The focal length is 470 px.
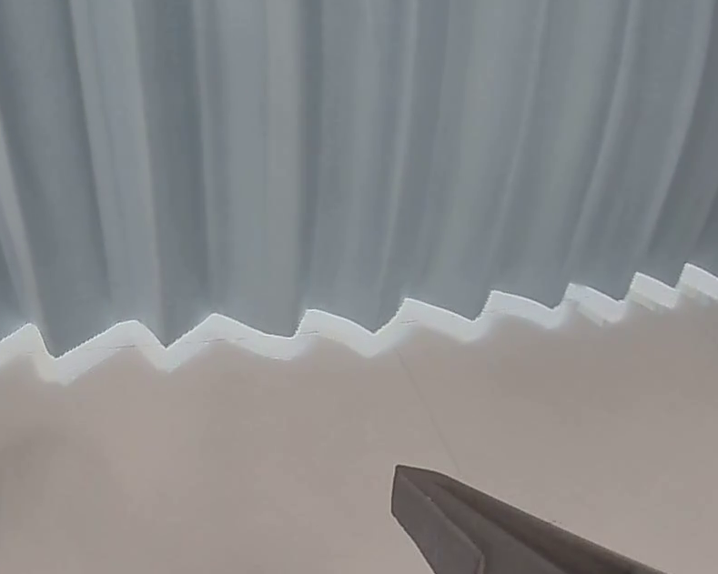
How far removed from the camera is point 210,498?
62.2cm

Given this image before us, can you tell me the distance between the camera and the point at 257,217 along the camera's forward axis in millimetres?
766

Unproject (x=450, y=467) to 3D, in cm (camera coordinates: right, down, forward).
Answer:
(15.4, 28.0, 75.9)

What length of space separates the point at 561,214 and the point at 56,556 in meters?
1.054

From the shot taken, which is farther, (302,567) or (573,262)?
(573,262)

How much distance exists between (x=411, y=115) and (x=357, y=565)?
0.632m

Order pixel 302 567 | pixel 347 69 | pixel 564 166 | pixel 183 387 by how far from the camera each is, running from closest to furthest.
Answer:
pixel 302 567 < pixel 347 69 < pixel 183 387 < pixel 564 166

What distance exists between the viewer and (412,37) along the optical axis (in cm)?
63.9

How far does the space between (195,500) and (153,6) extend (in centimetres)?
68.6

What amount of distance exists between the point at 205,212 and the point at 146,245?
120 millimetres

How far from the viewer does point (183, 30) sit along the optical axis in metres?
0.574

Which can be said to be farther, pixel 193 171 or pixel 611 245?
pixel 611 245

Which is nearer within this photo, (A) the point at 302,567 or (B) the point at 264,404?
(A) the point at 302,567

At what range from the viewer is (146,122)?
0.569 meters

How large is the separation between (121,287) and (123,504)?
16.04 inches

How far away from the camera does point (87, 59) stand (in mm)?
554

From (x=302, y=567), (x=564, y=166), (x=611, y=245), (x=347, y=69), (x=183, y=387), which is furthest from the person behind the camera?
(x=611, y=245)

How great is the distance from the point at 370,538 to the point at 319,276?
0.454 m

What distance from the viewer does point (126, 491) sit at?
1.954 feet

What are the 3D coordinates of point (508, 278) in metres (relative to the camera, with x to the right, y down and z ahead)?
(0.319, -0.016, 1.048)

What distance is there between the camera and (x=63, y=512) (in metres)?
0.540

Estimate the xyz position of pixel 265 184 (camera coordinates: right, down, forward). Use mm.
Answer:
(-142, -162, 727)

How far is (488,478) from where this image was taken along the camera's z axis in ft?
2.421
